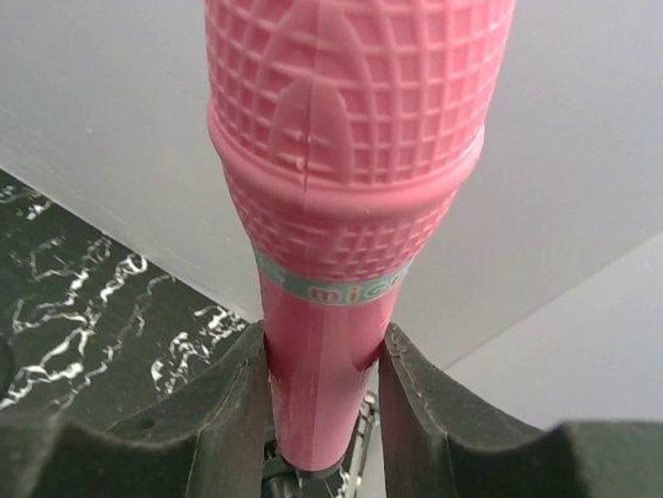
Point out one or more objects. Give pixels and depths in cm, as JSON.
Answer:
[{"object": "pink microphone", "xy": [356, 155], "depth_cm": 6.6}]

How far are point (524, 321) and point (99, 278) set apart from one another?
52.0 cm

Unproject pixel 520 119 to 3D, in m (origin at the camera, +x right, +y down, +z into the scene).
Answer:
(0.178, -0.122, 0.460)

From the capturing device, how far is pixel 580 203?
0.489 meters

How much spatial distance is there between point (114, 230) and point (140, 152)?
5.12 inches

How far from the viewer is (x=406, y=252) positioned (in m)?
0.086

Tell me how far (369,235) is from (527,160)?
454 millimetres

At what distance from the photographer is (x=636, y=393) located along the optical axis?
390 millimetres

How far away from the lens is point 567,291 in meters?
0.544

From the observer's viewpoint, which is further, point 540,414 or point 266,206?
point 540,414

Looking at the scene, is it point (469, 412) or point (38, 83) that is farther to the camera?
point (38, 83)

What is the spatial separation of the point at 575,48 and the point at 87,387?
0.571 meters

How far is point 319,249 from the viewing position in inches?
3.12

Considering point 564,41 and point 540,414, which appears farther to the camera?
point 540,414

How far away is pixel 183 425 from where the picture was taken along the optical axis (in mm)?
72

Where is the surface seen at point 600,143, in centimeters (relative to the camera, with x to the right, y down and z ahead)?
(25.0, -9.7, 45.1)

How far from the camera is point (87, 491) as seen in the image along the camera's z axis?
0.040m

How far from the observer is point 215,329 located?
2.112ft
